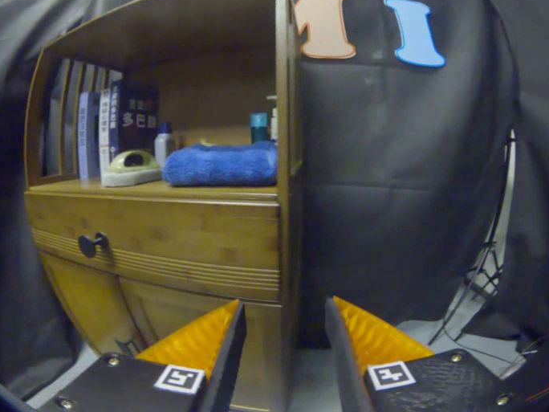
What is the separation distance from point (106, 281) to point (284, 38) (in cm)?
51.1

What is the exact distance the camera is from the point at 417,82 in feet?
1.88

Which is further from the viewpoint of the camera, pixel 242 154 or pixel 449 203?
pixel 449 203

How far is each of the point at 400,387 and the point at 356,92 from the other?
71.9 cm

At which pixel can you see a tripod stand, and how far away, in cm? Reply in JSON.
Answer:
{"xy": [485, 266], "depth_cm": 82.1}

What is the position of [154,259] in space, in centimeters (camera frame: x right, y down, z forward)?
(-16.9, 8.6, 33.5)

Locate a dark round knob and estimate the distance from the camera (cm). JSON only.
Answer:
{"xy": [92, 244], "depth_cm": 31.8}

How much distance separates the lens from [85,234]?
1.145 feet

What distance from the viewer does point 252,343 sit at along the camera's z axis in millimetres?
364

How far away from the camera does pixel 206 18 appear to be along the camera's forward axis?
384 millimetres

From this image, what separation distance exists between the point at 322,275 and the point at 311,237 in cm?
15.8

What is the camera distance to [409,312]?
839 mm

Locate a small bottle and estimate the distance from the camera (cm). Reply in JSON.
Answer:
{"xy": [164, 144], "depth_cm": 60.2}

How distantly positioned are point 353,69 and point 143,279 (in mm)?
730

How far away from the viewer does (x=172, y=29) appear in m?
0.41

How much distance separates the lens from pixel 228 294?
1.094 ft

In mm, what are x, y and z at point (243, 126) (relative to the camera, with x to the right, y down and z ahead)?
(-79, -230, 634)

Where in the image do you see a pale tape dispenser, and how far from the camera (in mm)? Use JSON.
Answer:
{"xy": [130, 167], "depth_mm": 402}

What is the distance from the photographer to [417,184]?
649 millimetres

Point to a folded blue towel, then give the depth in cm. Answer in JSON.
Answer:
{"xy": [221, 165], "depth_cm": 33.6}

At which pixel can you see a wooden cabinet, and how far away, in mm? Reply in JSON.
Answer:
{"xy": [249, 258], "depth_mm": 313}

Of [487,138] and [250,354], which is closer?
[250,354]

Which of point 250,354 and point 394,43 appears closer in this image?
point 250,354
